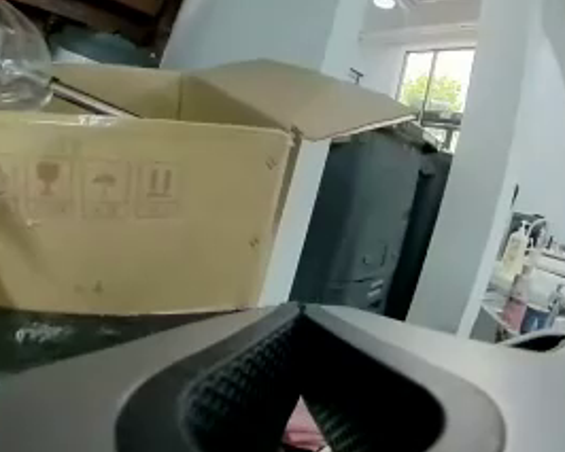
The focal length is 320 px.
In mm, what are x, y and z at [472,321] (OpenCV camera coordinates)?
(792, 433, 1251)

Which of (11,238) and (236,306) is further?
(236,306)

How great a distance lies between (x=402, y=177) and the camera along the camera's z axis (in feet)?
3.666

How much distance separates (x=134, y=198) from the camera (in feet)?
1.126

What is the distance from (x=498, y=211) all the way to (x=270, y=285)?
925 millimetres

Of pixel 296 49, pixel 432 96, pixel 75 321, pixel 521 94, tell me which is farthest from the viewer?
pixel 432 96

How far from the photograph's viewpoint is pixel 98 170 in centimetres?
31.0

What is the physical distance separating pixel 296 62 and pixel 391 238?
730 millimetres

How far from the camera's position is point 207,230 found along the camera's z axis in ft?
1.343

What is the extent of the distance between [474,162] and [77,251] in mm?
1330

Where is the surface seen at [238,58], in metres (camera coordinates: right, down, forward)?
(-0.162, -0.594, 1.031)

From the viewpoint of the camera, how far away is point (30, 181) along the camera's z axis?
0.281 meters

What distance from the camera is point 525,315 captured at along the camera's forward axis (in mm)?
823

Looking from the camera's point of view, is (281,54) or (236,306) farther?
(281,54)

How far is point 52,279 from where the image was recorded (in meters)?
0.340

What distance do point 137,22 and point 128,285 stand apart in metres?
2.045

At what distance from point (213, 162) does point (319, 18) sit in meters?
0.602

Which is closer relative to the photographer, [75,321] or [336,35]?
[75,321]

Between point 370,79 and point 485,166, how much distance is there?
19.473 ft

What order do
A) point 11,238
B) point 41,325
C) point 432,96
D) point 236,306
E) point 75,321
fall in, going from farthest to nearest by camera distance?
point 432,96 > point 236,306 > point 75,321 > point 41,325 > point 11,238

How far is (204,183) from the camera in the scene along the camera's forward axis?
0.375 meters

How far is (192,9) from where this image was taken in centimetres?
159.1

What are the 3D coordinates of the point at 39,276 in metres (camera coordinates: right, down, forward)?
(-0.281, 0.070, 0.331)
